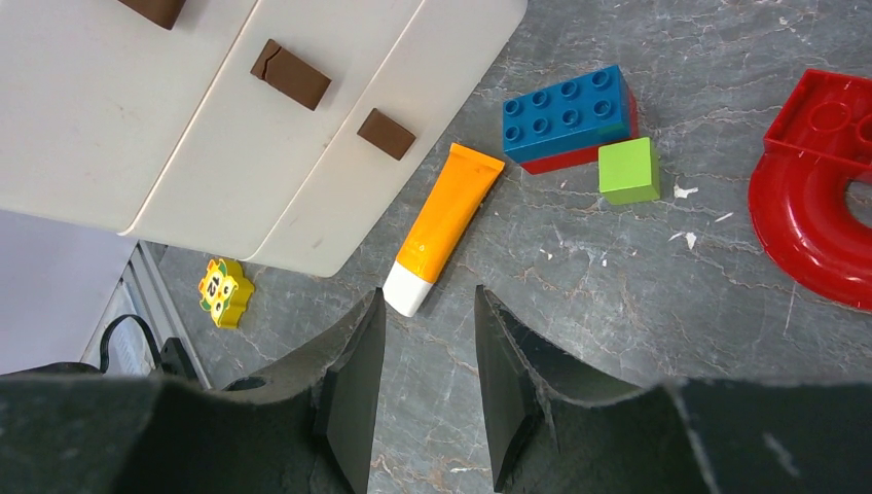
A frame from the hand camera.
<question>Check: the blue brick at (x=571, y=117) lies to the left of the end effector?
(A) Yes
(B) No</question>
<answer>(B)</answer>
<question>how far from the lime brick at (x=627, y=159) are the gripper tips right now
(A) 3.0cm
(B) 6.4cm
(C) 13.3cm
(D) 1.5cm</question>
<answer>(C)</answer>
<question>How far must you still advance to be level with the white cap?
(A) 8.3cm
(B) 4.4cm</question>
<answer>(A)</answer>
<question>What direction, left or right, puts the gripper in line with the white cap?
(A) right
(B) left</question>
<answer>(B)</answer>
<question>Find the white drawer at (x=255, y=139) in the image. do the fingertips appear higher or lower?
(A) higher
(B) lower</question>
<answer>(B)</answer>
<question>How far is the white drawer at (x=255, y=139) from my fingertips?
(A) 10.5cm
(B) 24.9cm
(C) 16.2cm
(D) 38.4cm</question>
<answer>(C)</answer>
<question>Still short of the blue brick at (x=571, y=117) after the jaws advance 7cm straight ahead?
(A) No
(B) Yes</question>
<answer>(B)</answer>
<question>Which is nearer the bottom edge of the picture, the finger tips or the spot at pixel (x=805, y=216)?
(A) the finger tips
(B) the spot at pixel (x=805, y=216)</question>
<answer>(A)</answer>
